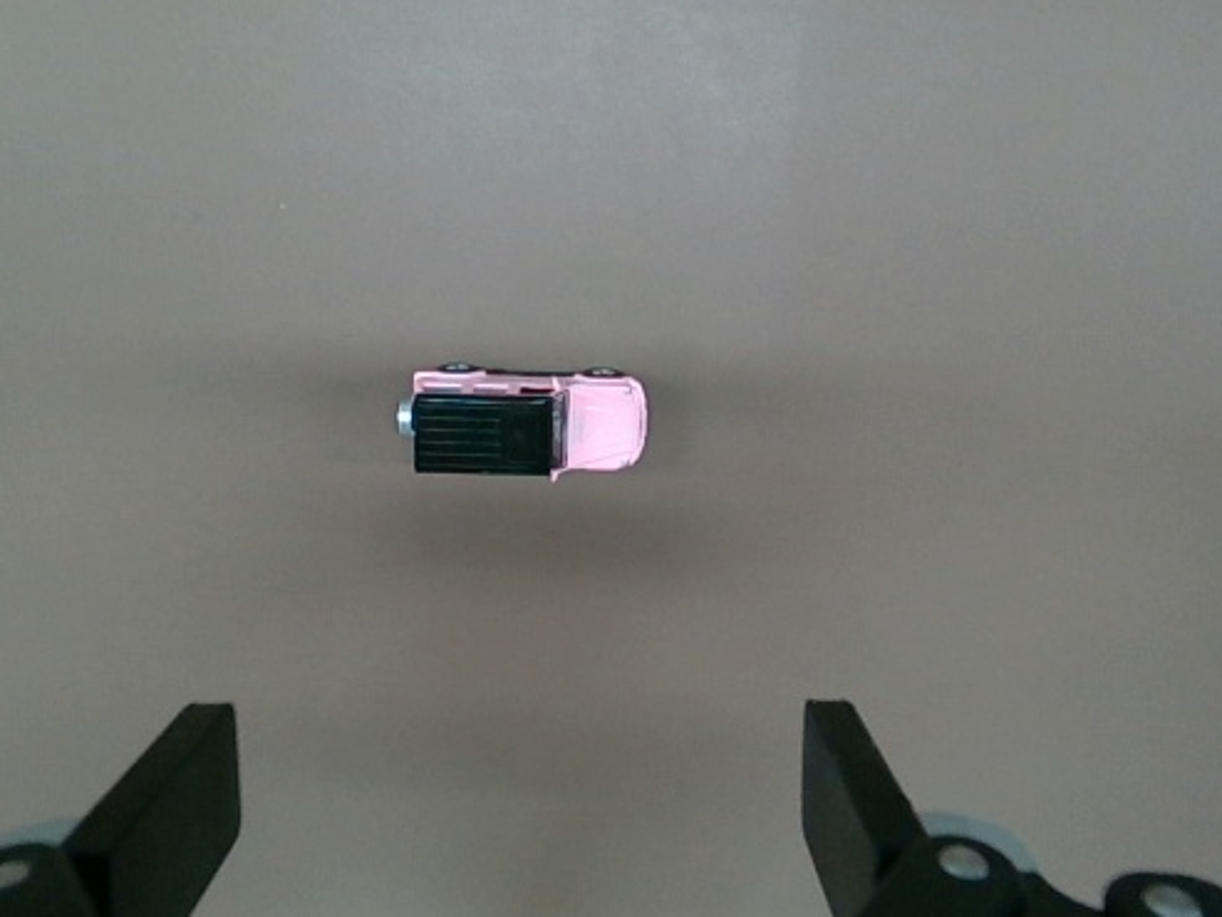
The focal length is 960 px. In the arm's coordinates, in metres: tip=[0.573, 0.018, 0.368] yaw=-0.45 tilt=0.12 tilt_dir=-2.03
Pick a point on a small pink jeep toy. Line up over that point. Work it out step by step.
Small pink jeep toy: pixel (472, 420)
Spot straight below the gripper: (564, 332)
Gap right in the picture ~ -0.047 m
Gap up in the picture ~ -0.035 m
Picture right, in the arm's axes = (cos(yaw), sin(yaw)) = (cos(-0.45), sin(-0.45)) = (0.900, -0.435)
Picture up, in the arm's axes = (-sin(yaw), cos(yaw)) = (0.435, 0.900)
Move = gap right * picture right + gap up * picture up = -0.047 * (0.900, -0.435) + (-0.035) * (0.435, 0.900) = (-0.058, -0.011) m
Target = tip + move = (0.573, 0.018) + (-0.058, -0.011) = (0.515, 0.007) m
Length of the move = sqrt((-0.058)**2 + (-0.011)**2) = 0.059 m
Lined up before the move (within 0.02 m)? 0.059 >= 0.02, so no
